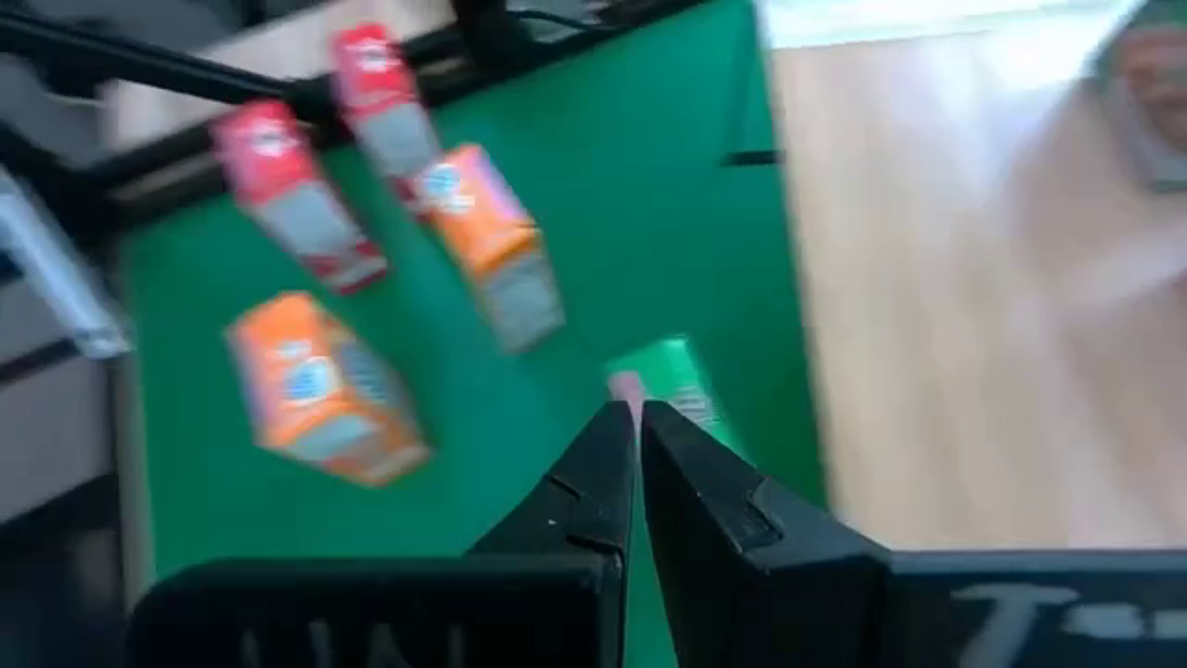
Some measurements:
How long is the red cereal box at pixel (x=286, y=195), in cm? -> Roughly 13.5 cm at its longest.
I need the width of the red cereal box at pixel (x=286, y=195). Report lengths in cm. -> I'd estimate 4.6 cm.
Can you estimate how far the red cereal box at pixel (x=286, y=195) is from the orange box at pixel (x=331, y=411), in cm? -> That's roughly 14.3 cm.
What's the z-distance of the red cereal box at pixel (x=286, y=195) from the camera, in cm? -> It's roughly 34.8 cm from the lens.
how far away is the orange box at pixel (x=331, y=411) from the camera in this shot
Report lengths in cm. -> About 28.5 cm.
